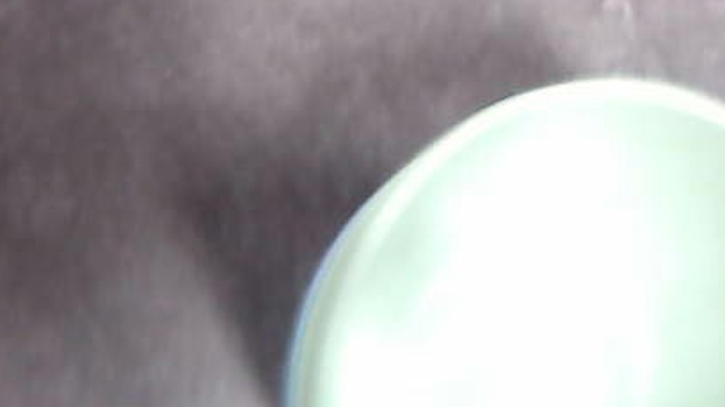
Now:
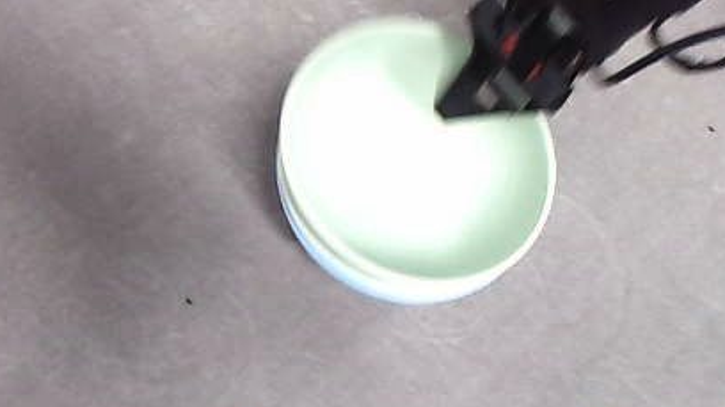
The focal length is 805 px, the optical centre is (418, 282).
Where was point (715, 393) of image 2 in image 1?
out of view
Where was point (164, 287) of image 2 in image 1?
out of view
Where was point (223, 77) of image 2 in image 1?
[199, 46]
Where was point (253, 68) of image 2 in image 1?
[265, 35]
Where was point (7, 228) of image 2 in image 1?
out of view
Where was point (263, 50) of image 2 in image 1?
out of view
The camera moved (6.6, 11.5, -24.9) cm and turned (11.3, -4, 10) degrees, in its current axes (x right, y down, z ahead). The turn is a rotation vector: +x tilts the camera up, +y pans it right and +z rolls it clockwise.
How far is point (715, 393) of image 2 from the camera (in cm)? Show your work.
Match in image 1: out of view, so can't triangulate
Estimated depth ≈ 47.6 cm
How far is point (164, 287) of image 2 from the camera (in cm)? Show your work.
Match in image 1: out of view, so can't triangulate
Estimated depth ≈ 44.7 cm
